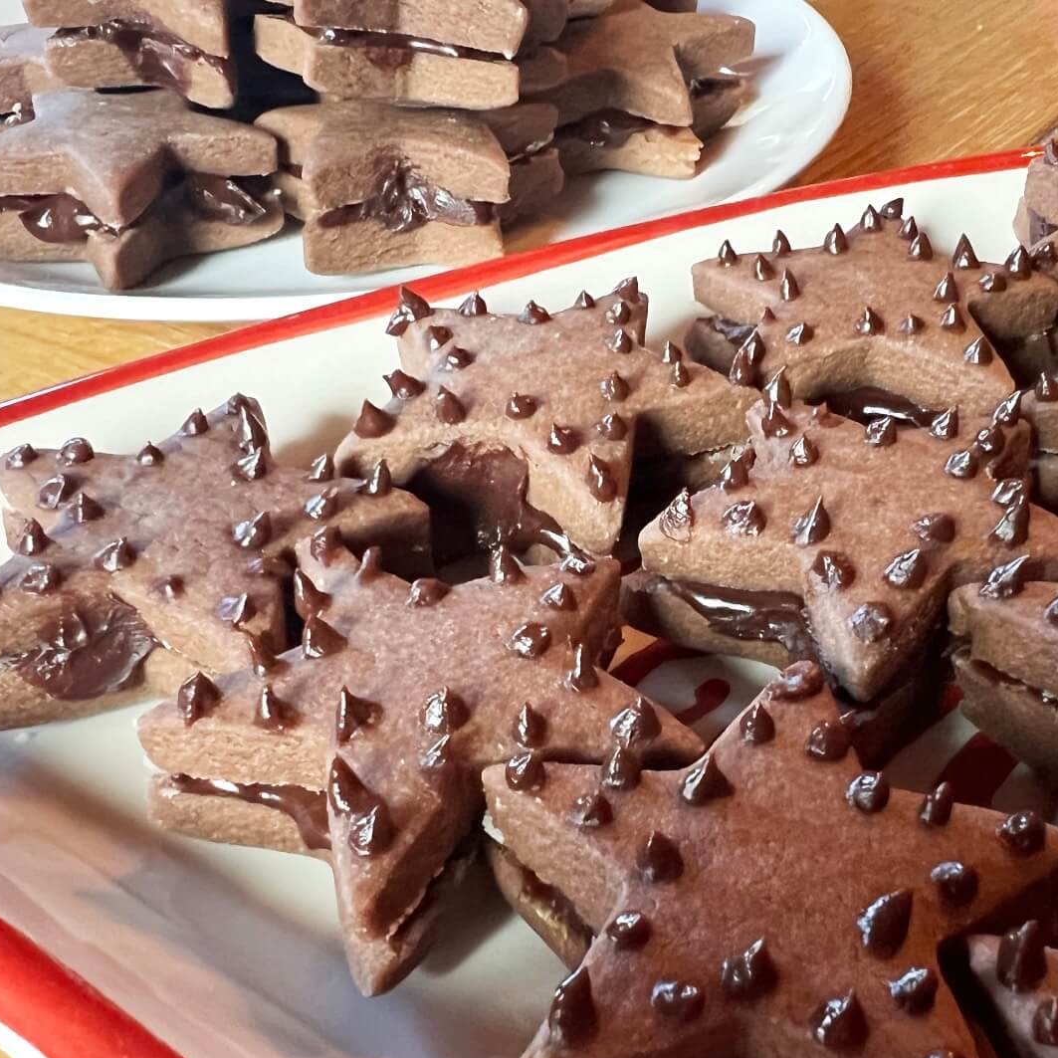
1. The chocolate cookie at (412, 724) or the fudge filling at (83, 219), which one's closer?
The closer one is the chocolate cookie.
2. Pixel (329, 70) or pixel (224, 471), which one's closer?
The closer one is pixel (224, 471).
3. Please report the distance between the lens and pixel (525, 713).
Depth: 19.3 centimetres.
